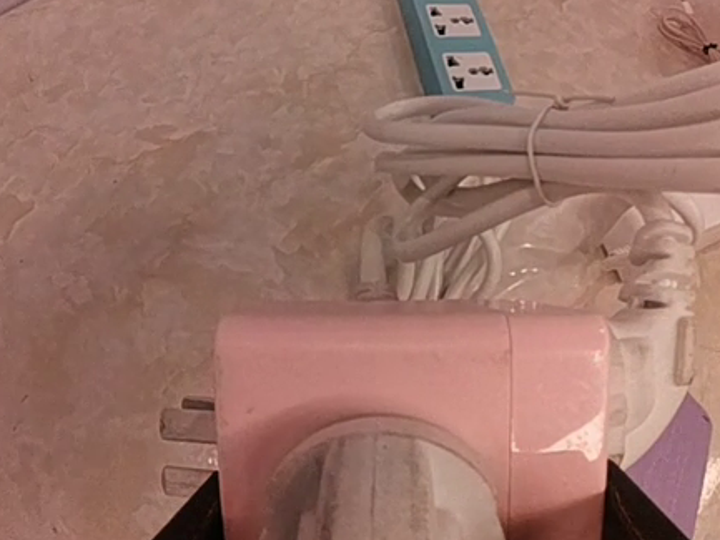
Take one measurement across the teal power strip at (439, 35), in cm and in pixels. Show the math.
Physical size: about 5.5 cm
Edges: (412, 45), (484, 21)
Size in the image = sqrt((484 - 412)^2 + (45 - 21)^2) = 76 px
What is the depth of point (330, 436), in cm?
7.4
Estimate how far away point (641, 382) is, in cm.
10.2
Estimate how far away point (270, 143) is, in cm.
36.3
